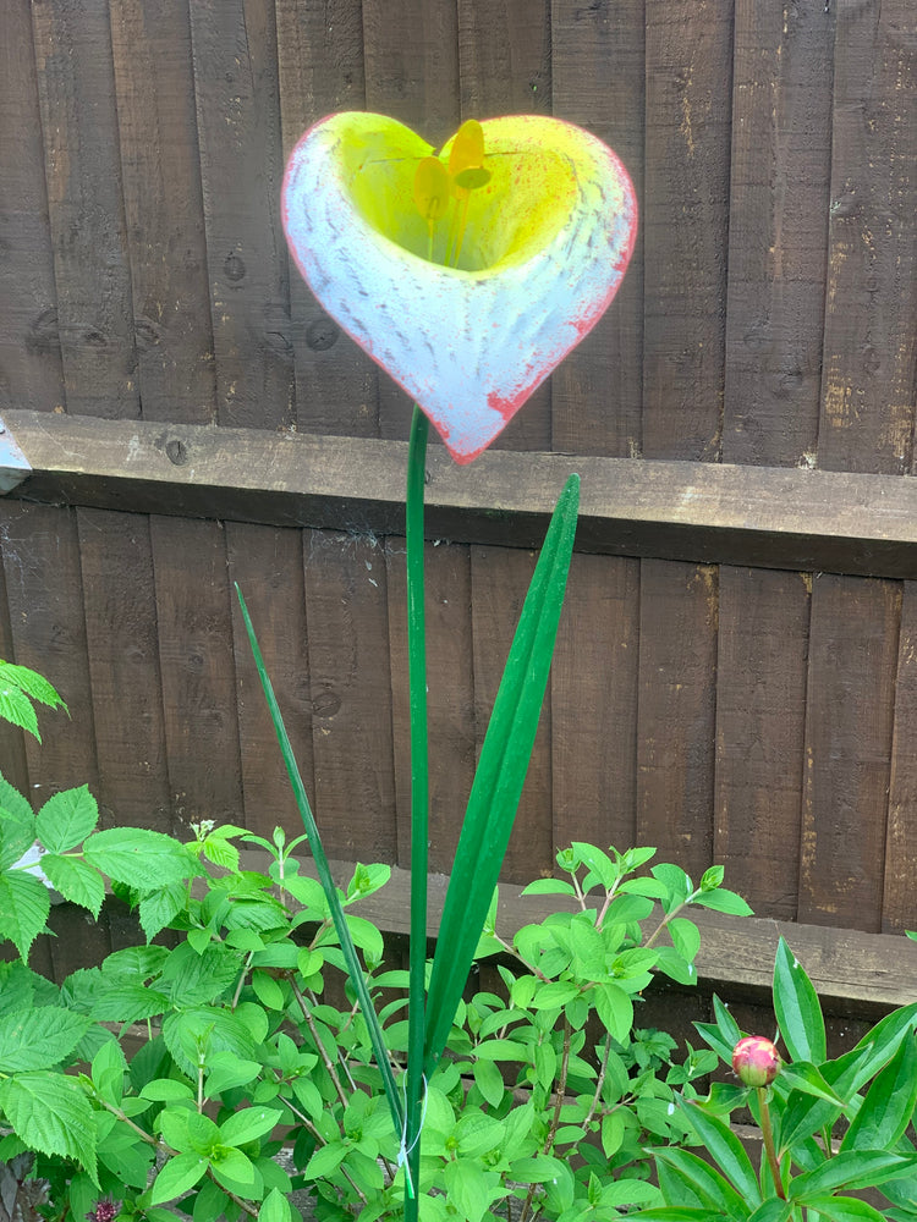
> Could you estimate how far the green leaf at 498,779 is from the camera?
Close to 125.9cm.
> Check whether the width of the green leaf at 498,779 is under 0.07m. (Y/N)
Y
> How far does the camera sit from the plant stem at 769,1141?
Close to 130.1cm.
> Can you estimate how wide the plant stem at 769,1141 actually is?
The plant stem at 769,1141: about 0.6cm.
